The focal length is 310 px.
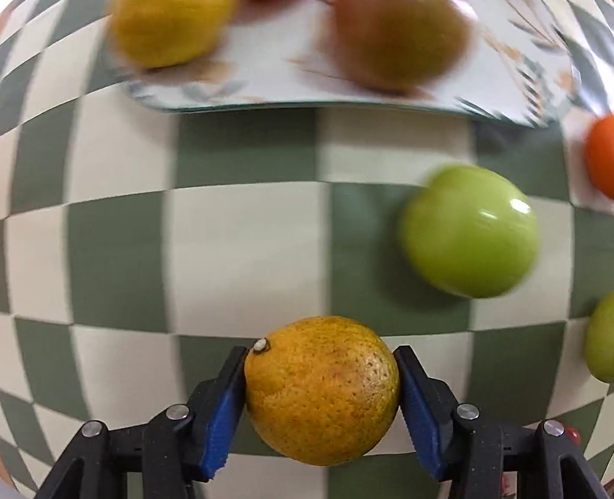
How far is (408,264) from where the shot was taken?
144mm

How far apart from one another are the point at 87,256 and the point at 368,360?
0.16 m

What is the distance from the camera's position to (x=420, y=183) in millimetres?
143

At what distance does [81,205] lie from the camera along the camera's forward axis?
0.485 feet

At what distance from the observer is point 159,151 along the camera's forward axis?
14.6cm

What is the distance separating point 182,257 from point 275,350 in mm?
78

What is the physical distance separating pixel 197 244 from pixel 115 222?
54 mm

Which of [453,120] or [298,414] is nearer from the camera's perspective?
[298,414]

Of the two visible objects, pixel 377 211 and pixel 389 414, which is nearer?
pixel 389 414

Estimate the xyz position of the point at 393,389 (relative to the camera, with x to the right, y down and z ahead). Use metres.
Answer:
(0.030, 0.048, 0.094)

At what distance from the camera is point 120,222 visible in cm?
14.7

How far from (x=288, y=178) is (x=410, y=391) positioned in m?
0.11

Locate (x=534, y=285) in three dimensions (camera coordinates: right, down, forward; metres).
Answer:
(0.132, 0.019, 0.142)

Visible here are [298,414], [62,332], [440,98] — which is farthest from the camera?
[62,332]

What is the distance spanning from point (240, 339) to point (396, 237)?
92 mm

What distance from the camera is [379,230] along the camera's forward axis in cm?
14.4

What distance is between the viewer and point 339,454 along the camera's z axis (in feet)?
0.28

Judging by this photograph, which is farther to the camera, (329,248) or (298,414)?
(329,248)

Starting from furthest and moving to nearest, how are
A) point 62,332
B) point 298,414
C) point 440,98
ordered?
point 62,332 → point 440,98 → point 298,414

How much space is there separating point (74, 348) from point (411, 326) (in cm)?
20.5

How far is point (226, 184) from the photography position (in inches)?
5.73

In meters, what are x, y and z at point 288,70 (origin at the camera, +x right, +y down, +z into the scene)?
(-0.010, -0.090, 0.136)

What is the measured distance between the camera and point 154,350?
0.15 metres
